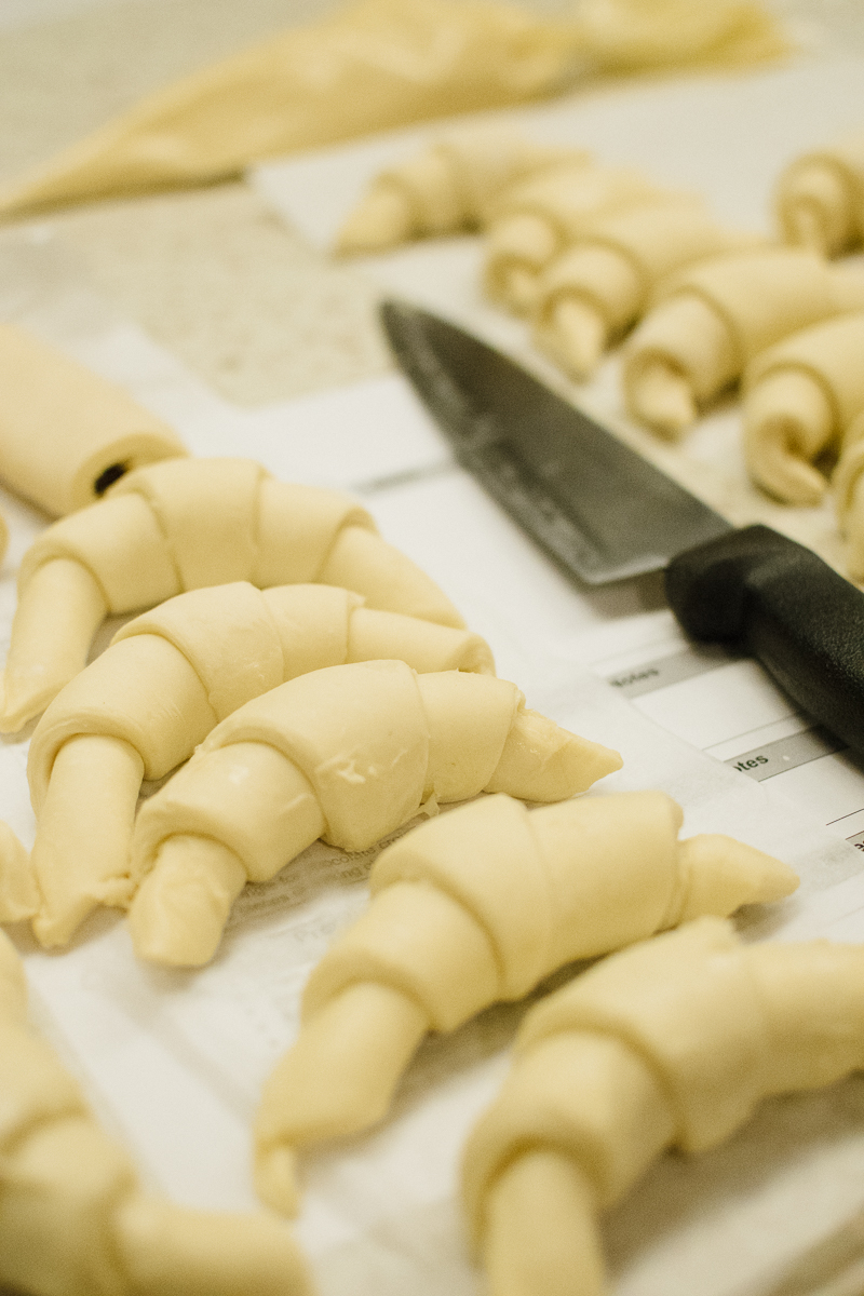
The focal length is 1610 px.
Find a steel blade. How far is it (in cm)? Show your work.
Pixel: (547, 456)
Edge pixels: (381, 316), (671, 557)
Span in the image = √((671 − 381)² + (557 − 316)²) = 377 px
Actual span ≈ 11.7 cm
Distance = focal length × actual span ÷ span in the image = 1610 × 11.7 ÷ 377 = 50.0 cm
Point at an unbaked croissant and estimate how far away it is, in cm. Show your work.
Pixel: (482, 940)
Edge pixels: (257, 1122), (680, 815)
Span in the image = √((680 − 257)² + (1122 − 815)²) = 523 px
Actual span ≈ 11.3 cm
Distance = focal length × actual span ÷ span in the image = 1610 × 11.3 ÷ 523 = 34.8 cm
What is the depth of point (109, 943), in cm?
36.8
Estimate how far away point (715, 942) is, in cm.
34.2
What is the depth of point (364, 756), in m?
0.371
